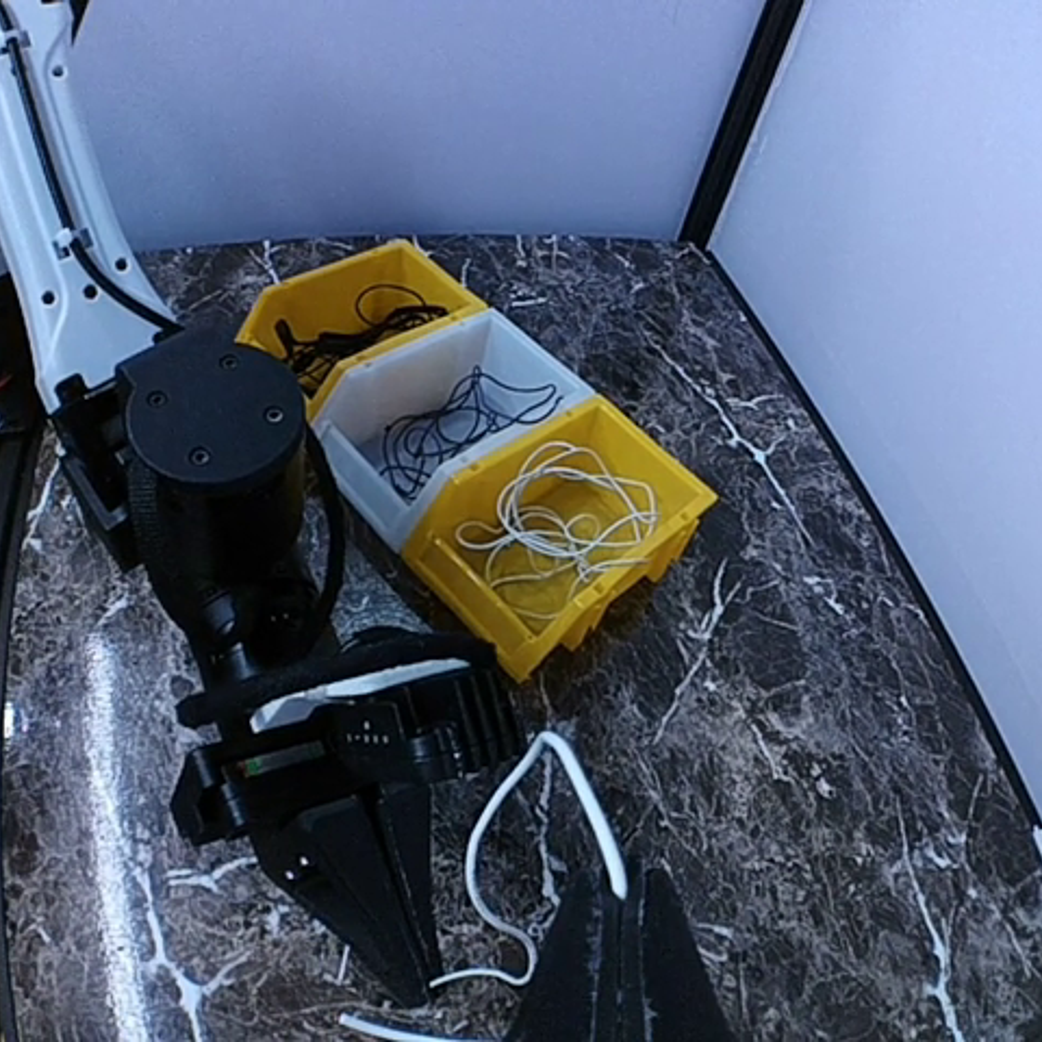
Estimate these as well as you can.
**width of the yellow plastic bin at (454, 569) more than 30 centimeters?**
no

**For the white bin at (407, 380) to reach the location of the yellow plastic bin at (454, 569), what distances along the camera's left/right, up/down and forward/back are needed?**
right: 5.6 centimeters, then down: 13.6 centimeters, then back: 8.0 centimeters

